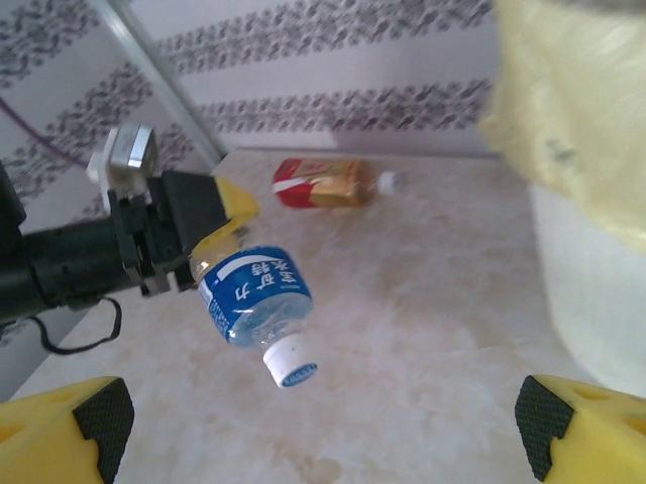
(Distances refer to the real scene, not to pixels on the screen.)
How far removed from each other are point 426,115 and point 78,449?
55.0 cm

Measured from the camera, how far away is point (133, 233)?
0.257 meters

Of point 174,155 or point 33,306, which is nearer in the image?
point 33,306

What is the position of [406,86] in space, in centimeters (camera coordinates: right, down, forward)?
(11.0, -21.2, 52.2)

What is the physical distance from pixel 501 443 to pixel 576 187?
0.233 m

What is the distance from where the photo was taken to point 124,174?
0.295 metres

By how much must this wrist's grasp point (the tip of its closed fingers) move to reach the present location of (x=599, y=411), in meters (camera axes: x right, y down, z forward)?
(0.049, -0.005, -0.022)

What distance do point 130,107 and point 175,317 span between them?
417mm

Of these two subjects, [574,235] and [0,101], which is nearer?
[574,235]

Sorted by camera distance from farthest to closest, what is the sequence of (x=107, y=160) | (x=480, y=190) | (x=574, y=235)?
1. (x=480, y=190)
2. (x=107, y=160)
3. (x=574, y=235)

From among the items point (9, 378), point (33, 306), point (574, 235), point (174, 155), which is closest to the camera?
point (574, 235)

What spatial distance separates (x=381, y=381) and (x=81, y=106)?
2.149 ft

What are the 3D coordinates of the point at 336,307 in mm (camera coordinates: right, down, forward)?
(16, 71, 468)

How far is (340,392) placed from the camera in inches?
15.67

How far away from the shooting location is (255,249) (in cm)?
27.2

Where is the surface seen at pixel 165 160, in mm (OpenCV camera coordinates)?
(-319, -173, 798)

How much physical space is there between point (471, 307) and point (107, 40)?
2.372ft

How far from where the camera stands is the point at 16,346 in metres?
0.639

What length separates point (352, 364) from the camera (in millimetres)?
412

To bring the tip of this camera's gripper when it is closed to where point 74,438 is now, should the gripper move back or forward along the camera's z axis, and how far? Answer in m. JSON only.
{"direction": "back", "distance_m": 0.020}

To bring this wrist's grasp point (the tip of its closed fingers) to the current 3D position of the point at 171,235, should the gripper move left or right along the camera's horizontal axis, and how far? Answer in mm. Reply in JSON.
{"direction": "left", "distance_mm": 102}

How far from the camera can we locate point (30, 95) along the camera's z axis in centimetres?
60.7

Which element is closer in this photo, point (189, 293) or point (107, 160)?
point (107, 160)

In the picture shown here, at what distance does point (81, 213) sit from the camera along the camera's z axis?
69.0cm

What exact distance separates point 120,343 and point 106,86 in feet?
1.461

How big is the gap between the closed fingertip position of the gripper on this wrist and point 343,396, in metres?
0.322

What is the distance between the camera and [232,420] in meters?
0.425
